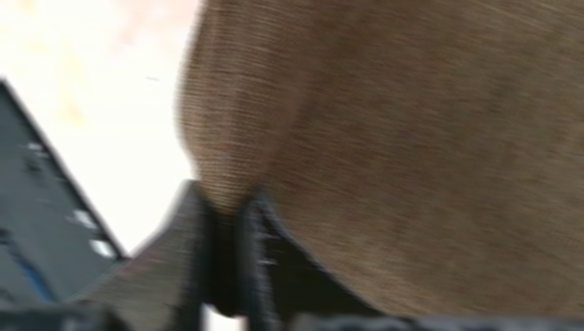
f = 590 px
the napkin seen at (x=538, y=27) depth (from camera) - 0.161m.
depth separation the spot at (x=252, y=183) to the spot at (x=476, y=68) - 0.037m.
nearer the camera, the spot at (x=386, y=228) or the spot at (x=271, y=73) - The spot at (x=271, y=73).
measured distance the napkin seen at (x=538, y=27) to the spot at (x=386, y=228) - 0.070m.
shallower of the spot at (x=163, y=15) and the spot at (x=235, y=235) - The spot at (x=235, y=235).
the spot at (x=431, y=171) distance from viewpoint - 0.180m.
